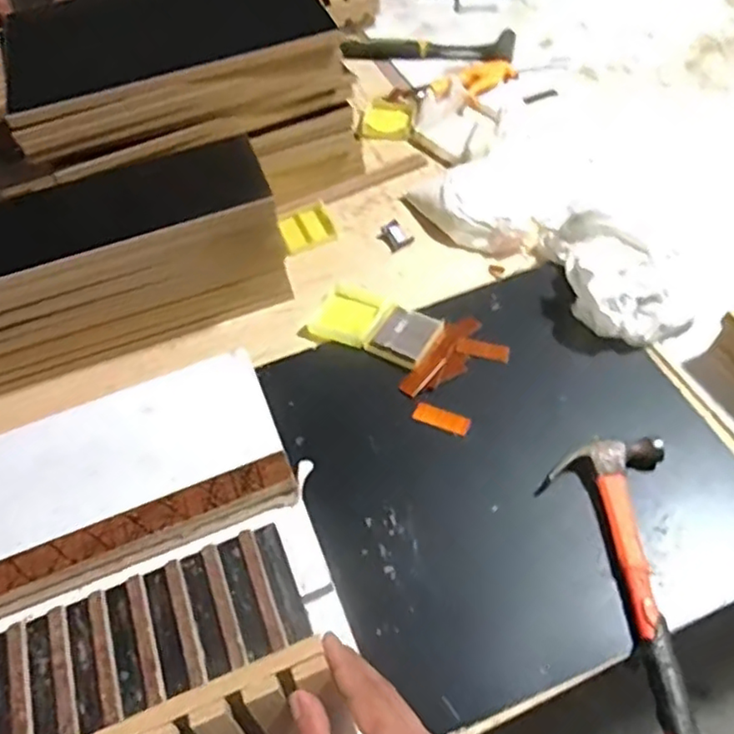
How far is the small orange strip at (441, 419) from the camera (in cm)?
61.6
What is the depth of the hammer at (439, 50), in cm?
99.0
